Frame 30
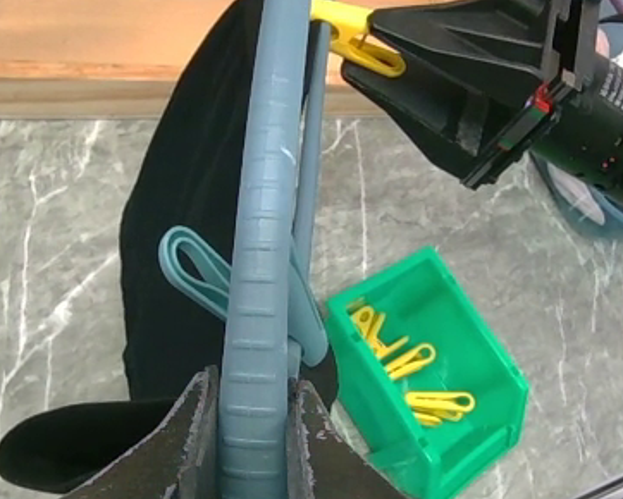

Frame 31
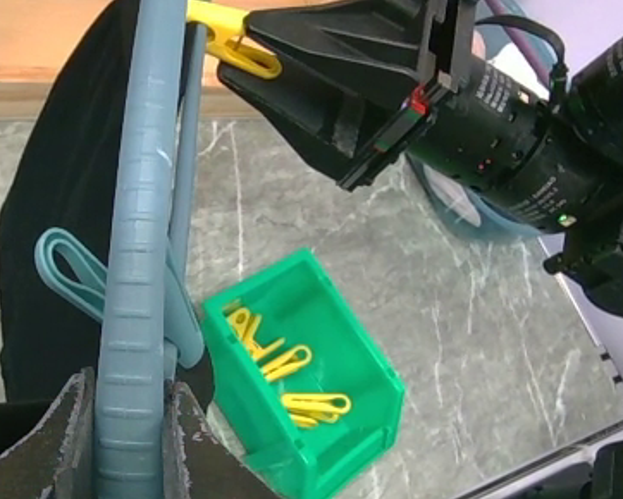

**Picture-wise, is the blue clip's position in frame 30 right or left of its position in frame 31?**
right

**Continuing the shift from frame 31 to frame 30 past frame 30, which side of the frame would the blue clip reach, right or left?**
right

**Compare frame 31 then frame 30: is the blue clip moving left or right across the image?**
right

